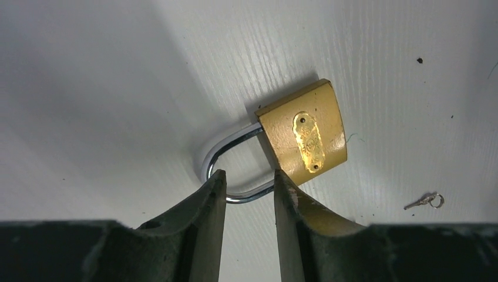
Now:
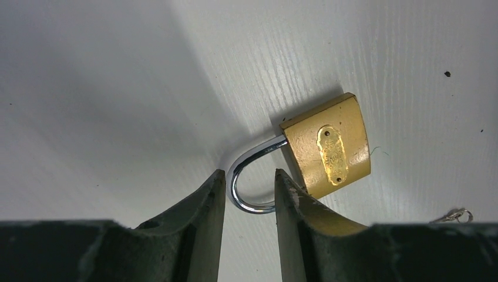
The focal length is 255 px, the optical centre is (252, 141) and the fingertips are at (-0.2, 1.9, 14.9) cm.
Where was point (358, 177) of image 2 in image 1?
[335, 164]
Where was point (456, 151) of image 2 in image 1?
[429, 137]
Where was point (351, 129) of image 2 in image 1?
[327, 116]
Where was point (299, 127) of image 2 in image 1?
[274, 114]
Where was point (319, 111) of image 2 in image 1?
[294, 98]
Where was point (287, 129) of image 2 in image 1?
[262, 116]
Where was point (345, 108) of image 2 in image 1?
[320, 95]
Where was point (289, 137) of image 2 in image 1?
[264, 125]
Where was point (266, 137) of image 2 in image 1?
[242, 124]
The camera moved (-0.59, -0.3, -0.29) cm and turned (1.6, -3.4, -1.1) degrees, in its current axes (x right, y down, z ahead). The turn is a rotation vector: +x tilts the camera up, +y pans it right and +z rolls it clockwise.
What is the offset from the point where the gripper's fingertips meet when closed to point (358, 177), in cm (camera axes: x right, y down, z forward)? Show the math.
Same point in image 1: (335, 164)
Lens distortion: small
Corrected for the turn = (335, 164) rotated by (-1.6, 3.4, 1.1) degrees = (352, 174)
Disparity in x = 352 - 358 = -6 px, too small to triangulate
Depth ≈ 18.3 cm
Right of the camera = (x - centre x) · depth / focal length = (358 - 252) · 18.3 / 255 = 7.6 cm
Down from the camera = (y - centre y) · depth / focal length = (177 - 141) · 18.3 / 255 = 2.6 cm
From the fingertips = (right, down, depth) - fingertips = (7.6, 2.6, 18.3) - (-0.2, 1.9, 14.9) = (7.8, 0.7, 3.4) cm
Between the fingers? no
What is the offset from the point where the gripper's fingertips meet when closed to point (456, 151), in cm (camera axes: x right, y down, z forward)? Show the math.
Same point in image 1: (429, 137)
Lens distortion: small
Corrected for the turn = (429, 137) rotated by (-1.6, 3.4, 1.1) degrees = (452, 148)
Disparity in x = 452 - 456 = -4 px, too small to triangulate
Depth ≈ 21.6 cm
Right of the camera ≈ 17.5 cm
Down from the camera ≈ 0.8 cm
From the fingertips = (right, down, depth) - fingertips = (17.5, 0.8, 21.6) - (-0.2, 1.9, 14.9) = (17.7, -1.1, 6.7) cm
Between the fingers? no
